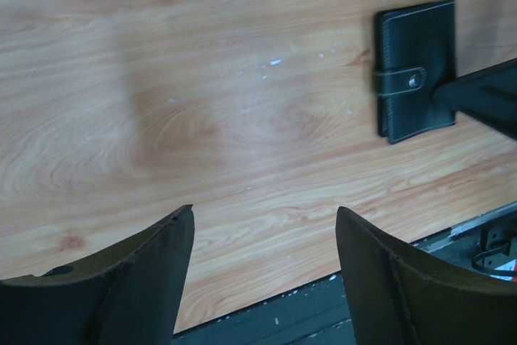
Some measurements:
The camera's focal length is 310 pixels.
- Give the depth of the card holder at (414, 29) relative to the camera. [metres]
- 0.245 m
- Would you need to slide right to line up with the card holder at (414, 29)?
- yep
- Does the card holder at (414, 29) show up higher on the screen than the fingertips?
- yep
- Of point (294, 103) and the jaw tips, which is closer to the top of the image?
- point (294, 103)
